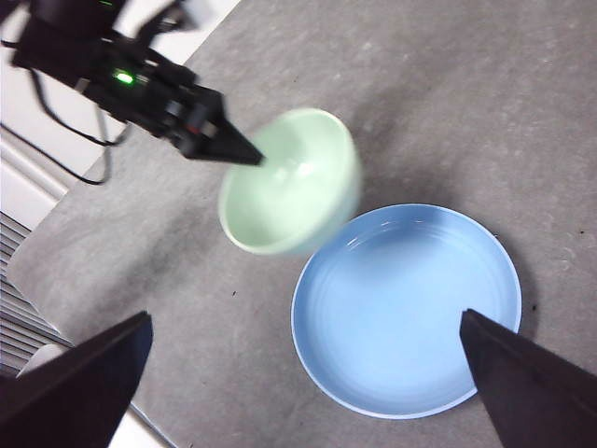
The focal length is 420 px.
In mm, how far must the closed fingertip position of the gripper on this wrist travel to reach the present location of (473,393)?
236

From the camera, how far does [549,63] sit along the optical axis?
473mm

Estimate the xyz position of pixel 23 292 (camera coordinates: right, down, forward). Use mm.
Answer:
(-433, 108, 648)

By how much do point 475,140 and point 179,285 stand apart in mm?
383

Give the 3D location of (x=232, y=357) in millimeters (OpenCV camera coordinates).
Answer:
(-75, 137, 429)

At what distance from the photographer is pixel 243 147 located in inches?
15.36

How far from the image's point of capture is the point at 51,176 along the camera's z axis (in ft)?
4.46

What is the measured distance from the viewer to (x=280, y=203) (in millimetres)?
425

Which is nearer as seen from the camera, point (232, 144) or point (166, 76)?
point (166, 76)

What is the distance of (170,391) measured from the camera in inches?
17.23

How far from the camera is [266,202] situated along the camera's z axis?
0.43 m

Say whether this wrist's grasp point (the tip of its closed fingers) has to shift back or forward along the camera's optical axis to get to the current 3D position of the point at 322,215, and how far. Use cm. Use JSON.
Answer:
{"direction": "forward", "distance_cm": 21.5}

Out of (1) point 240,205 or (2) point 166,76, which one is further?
(1) point 240,205

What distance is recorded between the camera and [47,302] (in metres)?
0.61

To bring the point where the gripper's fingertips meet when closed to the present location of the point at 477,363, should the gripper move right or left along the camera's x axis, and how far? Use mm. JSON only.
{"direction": "right", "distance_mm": 44}

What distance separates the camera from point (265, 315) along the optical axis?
441mm

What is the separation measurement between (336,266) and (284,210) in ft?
0.25

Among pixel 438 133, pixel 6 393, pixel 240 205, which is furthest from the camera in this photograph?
pixel 438 133

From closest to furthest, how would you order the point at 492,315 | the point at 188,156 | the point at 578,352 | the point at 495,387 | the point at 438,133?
the point at 495,387 < the point at 578,352 < the point at 492,315 < the point at 188,156 < the point at 438,133

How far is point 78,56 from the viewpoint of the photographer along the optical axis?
321 mm

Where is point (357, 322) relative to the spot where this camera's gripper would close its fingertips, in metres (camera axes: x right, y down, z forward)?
(0.047, 0.063, 0.265)

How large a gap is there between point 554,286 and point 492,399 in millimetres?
285

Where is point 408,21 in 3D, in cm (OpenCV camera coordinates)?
(15.3, -30.2, 63.3)

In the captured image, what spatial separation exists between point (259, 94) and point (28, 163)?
986 millimetres

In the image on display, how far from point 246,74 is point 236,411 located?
56.3 cm

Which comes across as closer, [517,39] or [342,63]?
[517,39]

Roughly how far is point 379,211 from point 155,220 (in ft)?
1.15
